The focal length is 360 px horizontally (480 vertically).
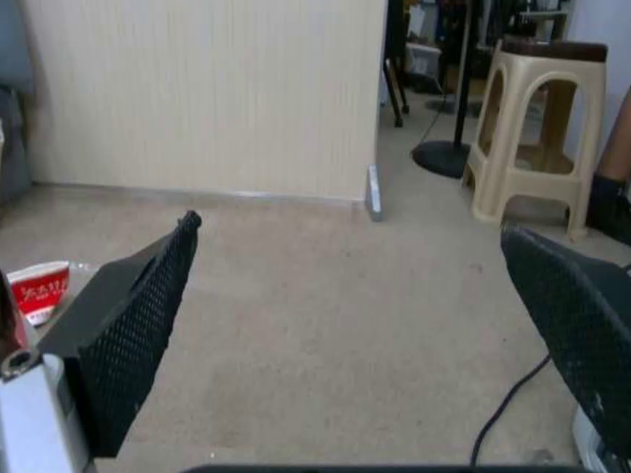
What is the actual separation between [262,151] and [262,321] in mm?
580

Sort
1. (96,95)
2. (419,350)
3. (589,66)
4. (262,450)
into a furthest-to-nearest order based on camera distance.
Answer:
(96,95) > (589,66) > (419,350) > (262,450)

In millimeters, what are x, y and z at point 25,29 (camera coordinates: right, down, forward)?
(-892, -478, 1123)

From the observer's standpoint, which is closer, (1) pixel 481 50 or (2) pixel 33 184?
(2) pixel 33 184

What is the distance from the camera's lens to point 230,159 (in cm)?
124.1

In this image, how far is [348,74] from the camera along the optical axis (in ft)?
3.779

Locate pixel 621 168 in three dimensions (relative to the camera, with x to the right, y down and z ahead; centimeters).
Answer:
(100.0, -16.5, 113.2)

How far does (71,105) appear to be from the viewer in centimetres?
119.1

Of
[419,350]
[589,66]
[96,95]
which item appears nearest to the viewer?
[419,350]

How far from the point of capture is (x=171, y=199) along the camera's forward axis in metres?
1.234

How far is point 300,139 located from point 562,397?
898 millimetres

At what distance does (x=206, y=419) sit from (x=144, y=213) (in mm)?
718

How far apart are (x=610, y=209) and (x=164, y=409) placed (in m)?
1.380

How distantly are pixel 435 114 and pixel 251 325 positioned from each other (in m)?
2.109

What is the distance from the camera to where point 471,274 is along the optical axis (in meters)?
0.951

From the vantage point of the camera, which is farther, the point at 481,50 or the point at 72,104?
the point at 481,50

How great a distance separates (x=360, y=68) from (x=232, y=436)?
0.908 meters

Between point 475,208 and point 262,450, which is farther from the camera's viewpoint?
point 475,208

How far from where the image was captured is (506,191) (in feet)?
3.783

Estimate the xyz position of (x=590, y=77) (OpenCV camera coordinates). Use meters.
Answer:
(0.786, -0.340, 0.994)

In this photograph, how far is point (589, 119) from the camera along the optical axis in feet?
3.404

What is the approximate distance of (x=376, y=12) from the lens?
3.598 feet

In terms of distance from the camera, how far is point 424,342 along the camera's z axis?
2.437 ft
